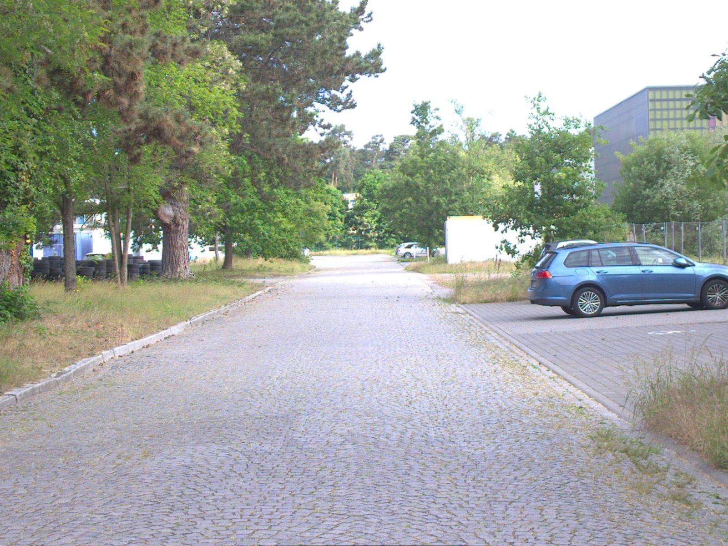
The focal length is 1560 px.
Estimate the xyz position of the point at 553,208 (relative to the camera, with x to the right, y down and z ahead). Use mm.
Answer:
(5171, -1743, 42597)

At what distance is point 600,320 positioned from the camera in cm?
2956

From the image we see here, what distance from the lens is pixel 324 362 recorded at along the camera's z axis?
19.9 metres

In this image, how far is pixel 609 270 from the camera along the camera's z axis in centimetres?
3141

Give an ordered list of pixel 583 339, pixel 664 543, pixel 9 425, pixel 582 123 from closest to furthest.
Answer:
1. pixel 664 543
2. pixel 9 425
3. pixel 583 339
4. pixel 582 123

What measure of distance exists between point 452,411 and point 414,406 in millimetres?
449

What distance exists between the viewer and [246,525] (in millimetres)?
8406

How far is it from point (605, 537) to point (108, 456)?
455cm

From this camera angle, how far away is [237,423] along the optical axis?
43.2 ft

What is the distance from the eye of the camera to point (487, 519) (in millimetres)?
8528

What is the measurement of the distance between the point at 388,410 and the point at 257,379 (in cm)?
392

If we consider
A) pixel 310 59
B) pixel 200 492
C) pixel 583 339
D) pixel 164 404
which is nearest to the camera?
pixel 200 492

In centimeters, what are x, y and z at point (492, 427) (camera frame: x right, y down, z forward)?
(106, 127, 1286)

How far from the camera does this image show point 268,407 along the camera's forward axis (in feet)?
47.4

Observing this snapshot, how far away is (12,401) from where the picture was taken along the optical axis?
1585cm

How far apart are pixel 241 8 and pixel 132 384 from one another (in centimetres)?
2724

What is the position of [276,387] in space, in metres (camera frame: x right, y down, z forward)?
(-0.92, 1.20, 16.47)

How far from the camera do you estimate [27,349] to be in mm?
20935

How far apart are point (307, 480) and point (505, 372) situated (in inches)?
353

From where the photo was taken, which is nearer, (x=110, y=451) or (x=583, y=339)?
(x=110, y=451)

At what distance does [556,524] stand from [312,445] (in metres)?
3.47

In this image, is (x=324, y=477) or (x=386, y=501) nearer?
(x=386, y=501)

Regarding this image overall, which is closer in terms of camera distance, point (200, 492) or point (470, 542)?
point (470, 542)
